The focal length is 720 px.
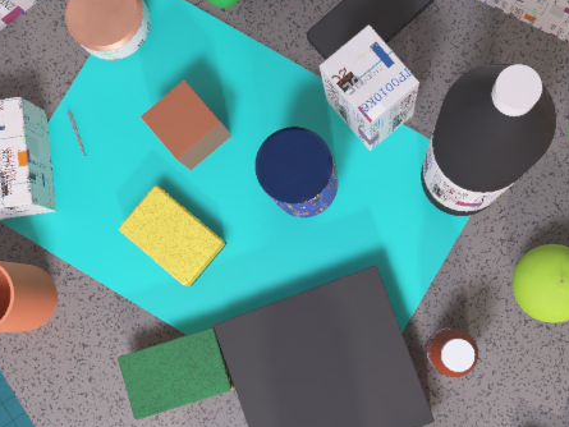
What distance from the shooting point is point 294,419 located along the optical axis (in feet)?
2.34

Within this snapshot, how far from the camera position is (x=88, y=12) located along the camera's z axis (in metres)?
0.81

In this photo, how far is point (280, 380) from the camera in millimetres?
721

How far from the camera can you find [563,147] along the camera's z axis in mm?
760

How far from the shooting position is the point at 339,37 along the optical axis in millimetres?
799

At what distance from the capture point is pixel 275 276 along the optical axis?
0.78 meters

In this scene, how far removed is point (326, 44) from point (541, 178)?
277 mm

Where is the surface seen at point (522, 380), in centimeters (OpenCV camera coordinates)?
(25.2, 17.6, 73.2)

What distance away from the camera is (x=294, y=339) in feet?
2.38

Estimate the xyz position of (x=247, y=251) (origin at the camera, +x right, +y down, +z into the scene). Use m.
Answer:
(-0.039, 0.041, 0.785)

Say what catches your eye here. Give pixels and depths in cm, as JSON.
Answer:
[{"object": "sponge", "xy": [173, 235], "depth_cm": 76.9}, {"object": "bottle", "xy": [452, 352], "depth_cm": 64.7}]

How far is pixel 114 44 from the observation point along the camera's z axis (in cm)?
79.8
